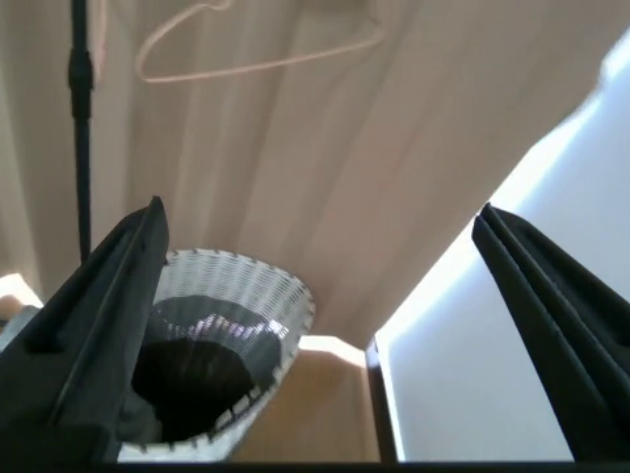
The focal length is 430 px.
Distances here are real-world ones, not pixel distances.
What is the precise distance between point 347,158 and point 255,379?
0.569 meters

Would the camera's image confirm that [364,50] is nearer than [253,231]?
Yes

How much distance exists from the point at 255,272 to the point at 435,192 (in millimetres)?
446

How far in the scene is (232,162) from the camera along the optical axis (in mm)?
860

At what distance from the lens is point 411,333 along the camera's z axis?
1.223 metres

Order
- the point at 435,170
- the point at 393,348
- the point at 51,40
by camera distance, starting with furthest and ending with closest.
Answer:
1. the point at 393,348
2. the point at 435,170
3. the point at 51,40

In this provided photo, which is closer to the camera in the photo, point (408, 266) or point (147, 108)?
point (147, 108)

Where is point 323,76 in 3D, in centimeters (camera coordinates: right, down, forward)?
(1.5, -28.4, 75.7)

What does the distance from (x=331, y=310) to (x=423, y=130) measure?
618 millimetres

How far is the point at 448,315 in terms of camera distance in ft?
3.582

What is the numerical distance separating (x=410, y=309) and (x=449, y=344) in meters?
0.212

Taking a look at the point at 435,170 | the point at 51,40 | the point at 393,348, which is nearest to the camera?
the point at 51,40

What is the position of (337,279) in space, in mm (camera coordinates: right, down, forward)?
(63, 117, 1166)

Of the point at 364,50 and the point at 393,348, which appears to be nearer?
the point at 364,50

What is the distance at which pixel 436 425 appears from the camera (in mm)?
1032

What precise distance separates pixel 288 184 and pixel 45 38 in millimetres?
509

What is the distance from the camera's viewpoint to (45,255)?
998 mm

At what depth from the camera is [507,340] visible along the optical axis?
0.898 meters

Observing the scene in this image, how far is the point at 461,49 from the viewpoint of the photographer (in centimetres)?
73.9

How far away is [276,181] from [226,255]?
0.622 ft

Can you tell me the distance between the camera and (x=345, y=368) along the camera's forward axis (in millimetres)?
1364

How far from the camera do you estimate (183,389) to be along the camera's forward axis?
1.037 meters

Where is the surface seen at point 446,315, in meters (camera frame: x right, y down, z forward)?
(0.337, 0.203, 1.097)
